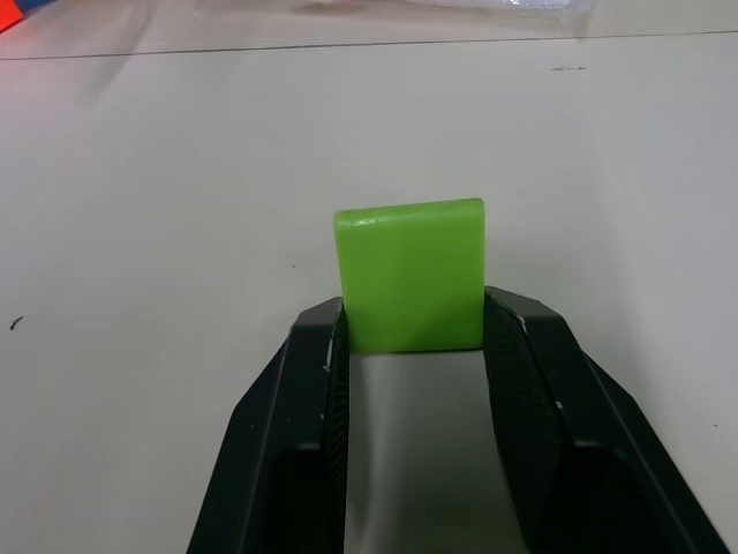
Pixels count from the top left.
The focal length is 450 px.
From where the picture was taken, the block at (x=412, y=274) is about 8.9 cm away.
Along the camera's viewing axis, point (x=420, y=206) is 8.6 cm out.
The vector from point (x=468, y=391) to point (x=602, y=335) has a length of 3.2 cm.
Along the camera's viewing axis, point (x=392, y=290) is 9.0 cm out.
